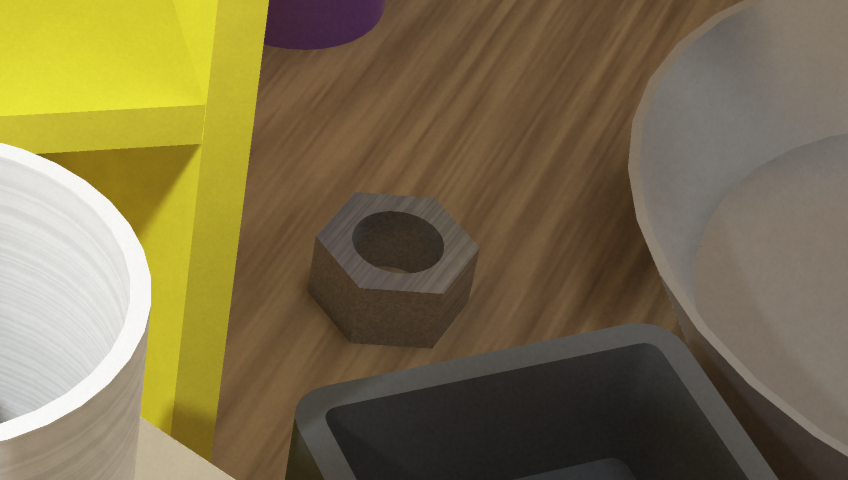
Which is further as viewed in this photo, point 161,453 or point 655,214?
point 655,214

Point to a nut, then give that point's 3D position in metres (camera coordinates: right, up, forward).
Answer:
[387,295], at (-0.010, -0.015, 0.627)

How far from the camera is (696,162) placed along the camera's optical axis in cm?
68.7

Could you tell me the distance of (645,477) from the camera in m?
0.607

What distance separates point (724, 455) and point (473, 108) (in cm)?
18.8

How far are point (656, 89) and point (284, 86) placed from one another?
0.118m

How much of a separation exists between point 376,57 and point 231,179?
0.884 ft

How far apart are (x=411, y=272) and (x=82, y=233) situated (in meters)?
0.305

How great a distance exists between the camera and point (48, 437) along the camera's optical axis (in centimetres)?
32.4

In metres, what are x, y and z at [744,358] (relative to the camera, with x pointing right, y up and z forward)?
(0.087, -0.032, 0.650)

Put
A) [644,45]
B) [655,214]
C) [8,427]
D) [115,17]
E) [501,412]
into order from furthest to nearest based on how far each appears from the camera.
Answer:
[644,45]
[655,214]
[501,412]
[115,17]
[8,427]

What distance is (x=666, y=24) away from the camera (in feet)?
2.525

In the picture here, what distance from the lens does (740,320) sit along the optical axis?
662mm

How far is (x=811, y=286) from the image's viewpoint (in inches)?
26.64

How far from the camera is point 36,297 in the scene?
0.377 m

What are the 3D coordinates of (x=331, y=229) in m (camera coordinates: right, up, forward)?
(-0.025, 0.003, 0.640)

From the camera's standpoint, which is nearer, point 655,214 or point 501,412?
point 501,412

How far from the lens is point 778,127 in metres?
0.718
